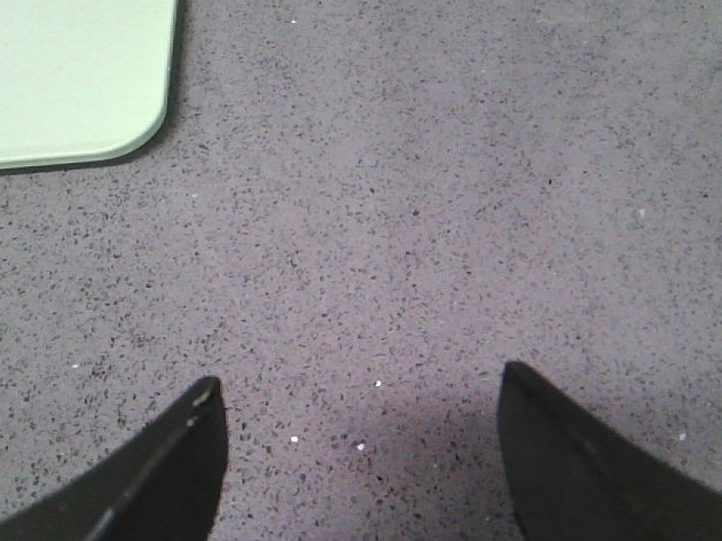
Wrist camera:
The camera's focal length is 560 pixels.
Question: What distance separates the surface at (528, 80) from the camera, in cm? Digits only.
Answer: 33.1

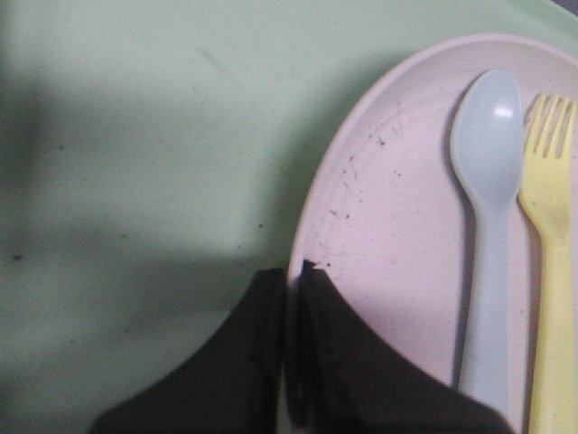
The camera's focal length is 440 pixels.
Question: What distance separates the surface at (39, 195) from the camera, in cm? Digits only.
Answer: 11.1

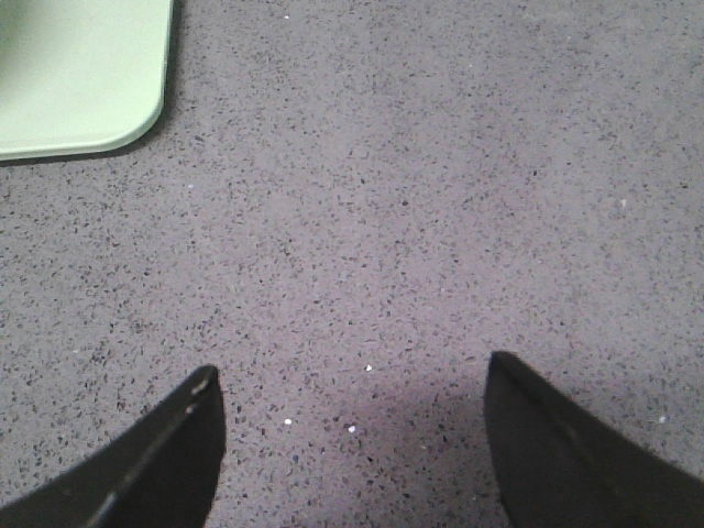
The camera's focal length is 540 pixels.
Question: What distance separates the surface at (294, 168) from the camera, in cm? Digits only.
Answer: 30.1

